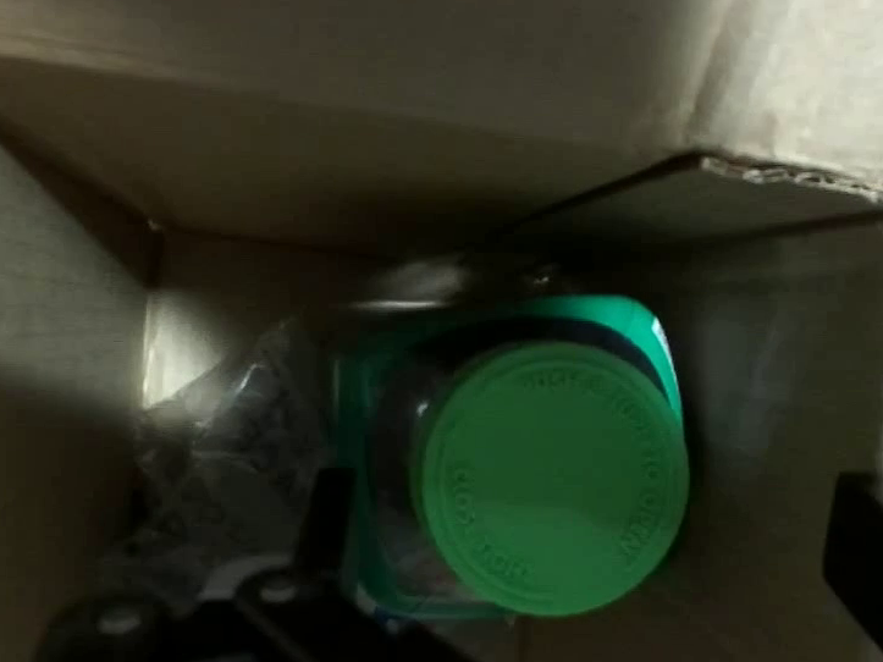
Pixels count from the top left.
Prompt: Estimate the real-world distance between the green lid at (548,480) and the green-lidded container at (511,446). A rough figure will do.
Response: Somewhere around 1 centimetre.

Prompt: the green lid at (548,480) how wide
A rough figure will do.
Response: That'd be about 6 centimetres.

